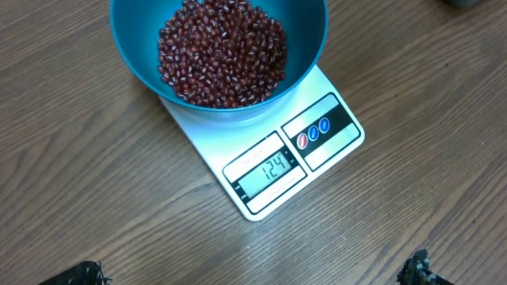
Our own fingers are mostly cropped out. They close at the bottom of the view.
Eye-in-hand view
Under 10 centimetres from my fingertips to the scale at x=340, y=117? no
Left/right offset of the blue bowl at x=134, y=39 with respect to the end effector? left by 9.9 centimetres
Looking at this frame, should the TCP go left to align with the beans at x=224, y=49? yes
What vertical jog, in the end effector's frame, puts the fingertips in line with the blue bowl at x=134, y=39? up by 5.6 centimetres
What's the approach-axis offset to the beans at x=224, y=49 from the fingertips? ~22.8 centimetres
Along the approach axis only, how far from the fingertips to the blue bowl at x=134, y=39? ~20.4 centimetres
